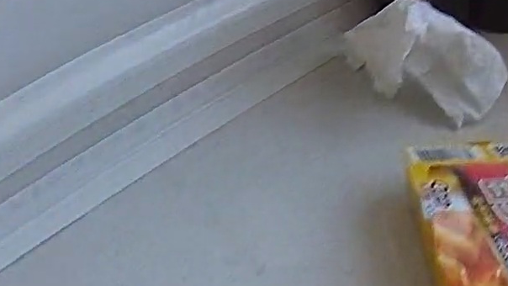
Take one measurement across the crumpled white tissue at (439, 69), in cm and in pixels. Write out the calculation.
Actual span ~ 9.0 cm
Endpoints: (360, 23), (496, 103)
Apparent span = sqrt((496 - 360)**2 + (103 - 23)**2) = 158 px
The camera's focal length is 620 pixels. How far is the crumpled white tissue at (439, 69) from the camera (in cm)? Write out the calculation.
Distance = focal length * actual span / apparent span = 620 * 9.0 / 158 = 35.3 cm
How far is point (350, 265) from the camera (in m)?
0.273
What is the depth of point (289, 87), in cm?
35.8
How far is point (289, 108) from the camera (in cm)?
34.5
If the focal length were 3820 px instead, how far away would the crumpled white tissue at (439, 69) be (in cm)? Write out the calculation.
Distance = focal length * actual span / apparent span = 3820 * 9.0 / 158 = 217.6 cm
